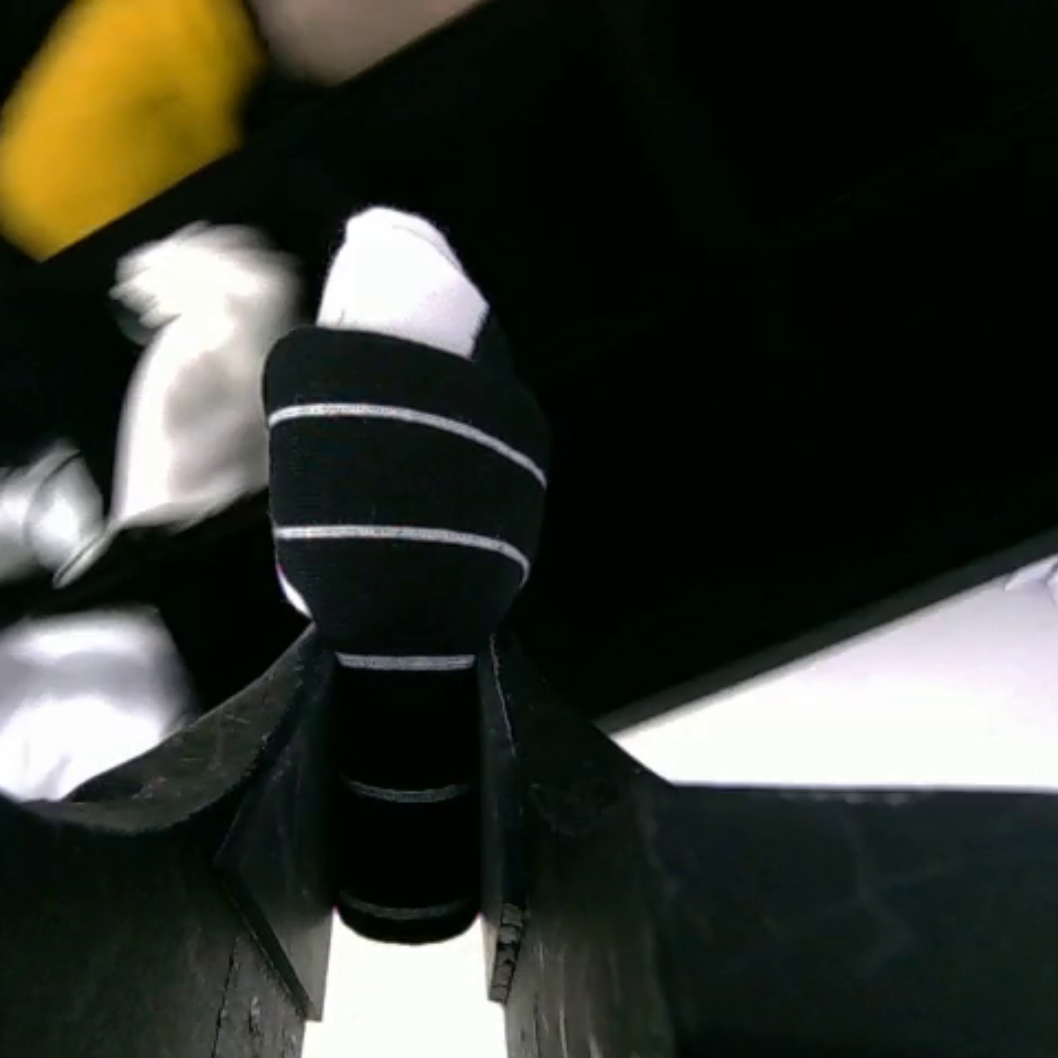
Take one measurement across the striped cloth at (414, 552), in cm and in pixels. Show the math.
Actual span ≈ 8.6 cm
Edge pixels: (402, 341), (437, 937)
Span in pixels = √((437 - 402)² + (937 - 341)²) = 597 px
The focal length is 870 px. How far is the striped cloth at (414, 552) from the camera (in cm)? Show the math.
Depth = focal length × actual span / span in pixels = 870 × 8.6 / 597 = 12.5 cm
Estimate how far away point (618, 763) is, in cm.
8.4
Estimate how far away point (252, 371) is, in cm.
22.4
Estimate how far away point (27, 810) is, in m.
0.041
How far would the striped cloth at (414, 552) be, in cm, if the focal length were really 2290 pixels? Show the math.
Depth = focal length × actual span / span in pixels = 2290 × 8.6 / 597 = 33.0 cm
